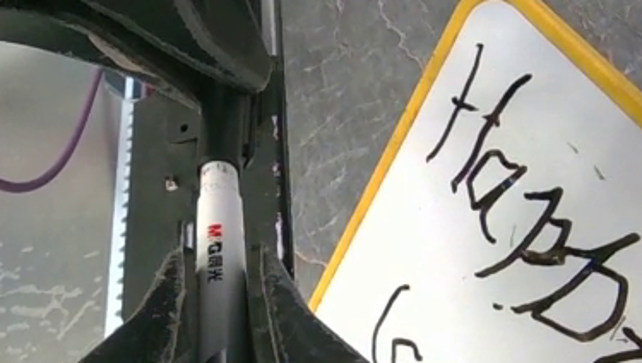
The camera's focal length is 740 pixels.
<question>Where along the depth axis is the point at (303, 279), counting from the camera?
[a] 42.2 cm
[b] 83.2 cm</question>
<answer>a</answer>
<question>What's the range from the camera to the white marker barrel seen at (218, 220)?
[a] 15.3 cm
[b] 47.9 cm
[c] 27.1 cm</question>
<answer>a</answer>
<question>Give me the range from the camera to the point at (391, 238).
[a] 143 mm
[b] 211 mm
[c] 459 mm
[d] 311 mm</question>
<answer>d</answer>
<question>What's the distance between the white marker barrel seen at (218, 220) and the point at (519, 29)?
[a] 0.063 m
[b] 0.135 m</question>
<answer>b</answer>
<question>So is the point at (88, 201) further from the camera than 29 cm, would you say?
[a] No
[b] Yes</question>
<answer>b</answer>
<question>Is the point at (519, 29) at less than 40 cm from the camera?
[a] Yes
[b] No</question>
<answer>a</answer>
